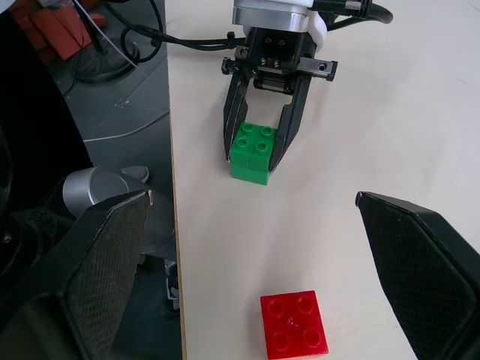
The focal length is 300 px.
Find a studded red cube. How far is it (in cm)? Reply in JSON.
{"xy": [292, 320], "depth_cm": 15.6}
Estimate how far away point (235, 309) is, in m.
0.192
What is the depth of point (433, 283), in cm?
6.4
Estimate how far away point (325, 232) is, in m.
0.216
